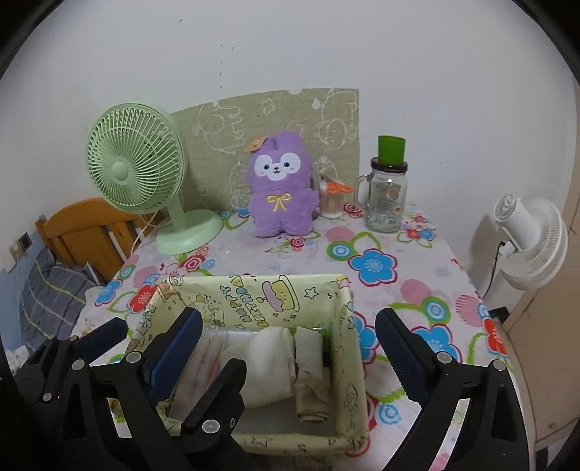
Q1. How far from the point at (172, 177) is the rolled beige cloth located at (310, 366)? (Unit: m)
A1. 0.343

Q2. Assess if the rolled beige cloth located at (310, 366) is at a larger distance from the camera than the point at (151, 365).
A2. yes

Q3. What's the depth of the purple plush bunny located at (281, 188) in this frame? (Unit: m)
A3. 0.405

